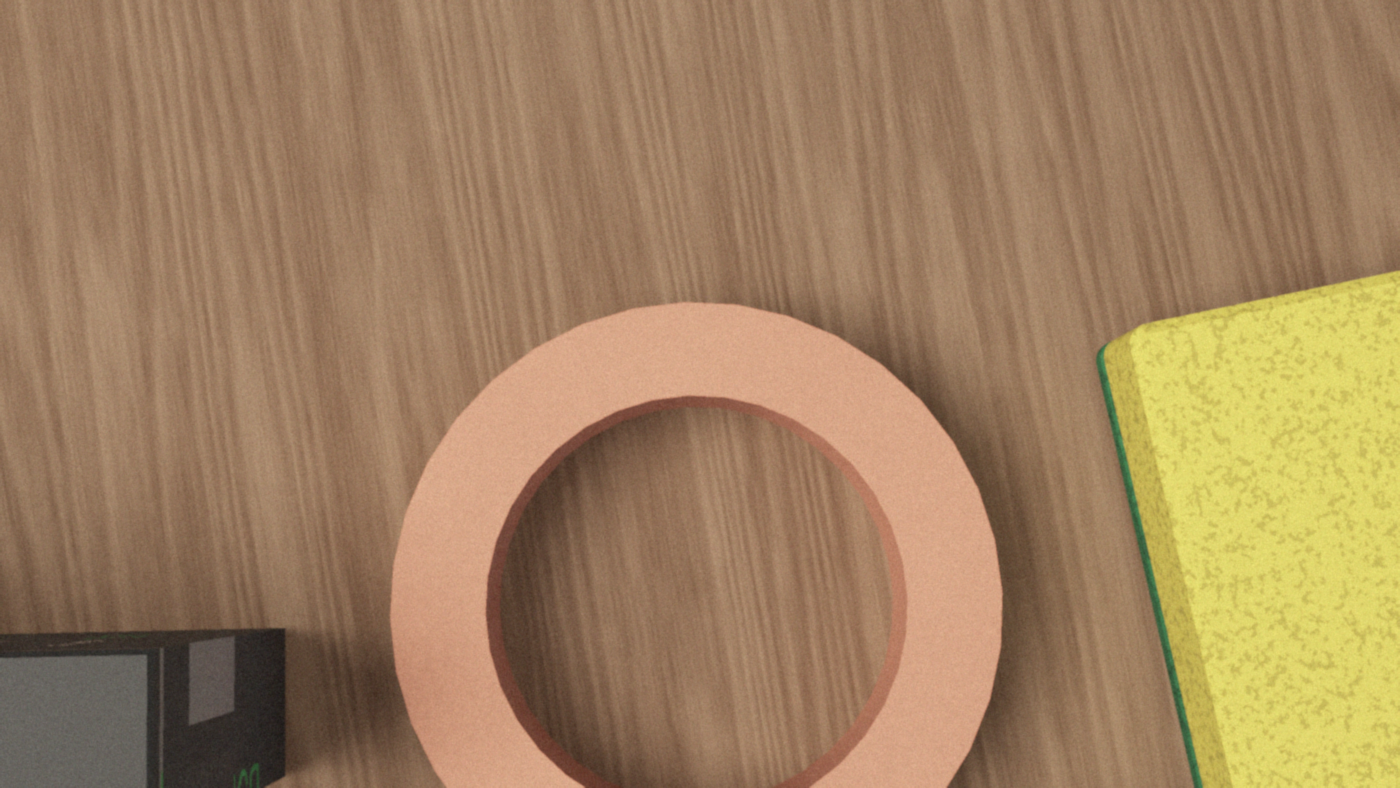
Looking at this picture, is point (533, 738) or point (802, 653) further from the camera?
point (802, 653)

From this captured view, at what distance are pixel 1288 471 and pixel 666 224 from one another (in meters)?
0.126

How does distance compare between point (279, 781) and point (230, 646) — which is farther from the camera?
point (279, 781)

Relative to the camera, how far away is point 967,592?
12.79 inches

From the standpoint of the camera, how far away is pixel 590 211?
35.5 centimetres

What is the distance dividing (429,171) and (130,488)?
85 millimetres

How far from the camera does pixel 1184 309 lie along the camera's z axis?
1.161 ft

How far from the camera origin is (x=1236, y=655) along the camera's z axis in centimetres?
31.7

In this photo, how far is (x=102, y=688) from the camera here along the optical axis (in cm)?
26.1

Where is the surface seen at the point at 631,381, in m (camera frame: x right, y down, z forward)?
(-0.012, -0.002, 0.328)

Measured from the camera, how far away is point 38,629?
0.348 m

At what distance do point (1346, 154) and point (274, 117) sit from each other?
212 millimetres

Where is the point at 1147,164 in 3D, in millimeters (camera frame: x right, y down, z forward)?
(88, -45, 357)

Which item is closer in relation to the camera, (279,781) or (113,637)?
(113,637)

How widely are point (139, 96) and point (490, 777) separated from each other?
15.1 cm

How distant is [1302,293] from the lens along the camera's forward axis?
0.325 meters

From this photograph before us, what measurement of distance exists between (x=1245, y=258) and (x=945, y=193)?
0.198ft

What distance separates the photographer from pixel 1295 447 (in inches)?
12.63

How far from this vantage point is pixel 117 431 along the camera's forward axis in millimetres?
351

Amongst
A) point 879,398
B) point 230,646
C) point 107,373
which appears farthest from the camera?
point 107,373

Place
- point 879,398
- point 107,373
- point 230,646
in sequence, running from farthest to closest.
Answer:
point 107,373 > point 879,398 > point 230,646

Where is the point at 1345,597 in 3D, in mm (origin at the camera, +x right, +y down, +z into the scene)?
(114, 36, 318)

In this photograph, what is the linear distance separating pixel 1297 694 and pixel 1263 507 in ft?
0.109
